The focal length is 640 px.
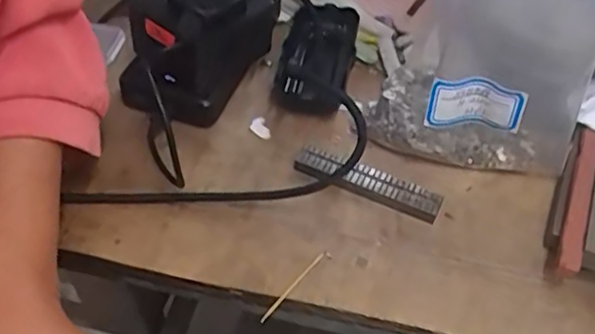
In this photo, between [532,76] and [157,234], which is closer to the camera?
[157,234]

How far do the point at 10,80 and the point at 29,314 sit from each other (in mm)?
120

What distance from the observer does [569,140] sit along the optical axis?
0.443 metres

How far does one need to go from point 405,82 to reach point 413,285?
6.05 inches

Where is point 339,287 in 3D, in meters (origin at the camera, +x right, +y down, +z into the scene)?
(0.024, 0.070, 0.371)

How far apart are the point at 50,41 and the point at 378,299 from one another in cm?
22.8

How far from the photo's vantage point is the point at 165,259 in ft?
1.225

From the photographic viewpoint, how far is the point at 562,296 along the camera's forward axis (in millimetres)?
378

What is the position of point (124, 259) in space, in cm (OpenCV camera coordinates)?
(-10.2, 5.4, 37.4)

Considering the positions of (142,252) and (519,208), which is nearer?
(142,252)

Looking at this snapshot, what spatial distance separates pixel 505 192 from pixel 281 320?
0.175m

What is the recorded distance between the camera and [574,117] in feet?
1.413

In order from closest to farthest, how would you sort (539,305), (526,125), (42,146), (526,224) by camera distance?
(42,146), (539,305), (526,224), (526,125)

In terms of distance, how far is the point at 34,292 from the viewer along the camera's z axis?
267 mm

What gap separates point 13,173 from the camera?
0.293 m

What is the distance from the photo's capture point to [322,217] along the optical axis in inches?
15.91

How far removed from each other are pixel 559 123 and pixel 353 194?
154 millimetres

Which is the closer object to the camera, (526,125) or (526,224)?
(526,224)

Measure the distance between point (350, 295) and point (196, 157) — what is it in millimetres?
141

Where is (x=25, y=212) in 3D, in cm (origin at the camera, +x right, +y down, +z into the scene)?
(-12.3, 2.0, 28.8)

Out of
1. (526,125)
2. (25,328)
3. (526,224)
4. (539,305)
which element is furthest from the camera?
(526,125)

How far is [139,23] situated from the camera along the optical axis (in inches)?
16.84

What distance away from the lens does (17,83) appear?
0.313m
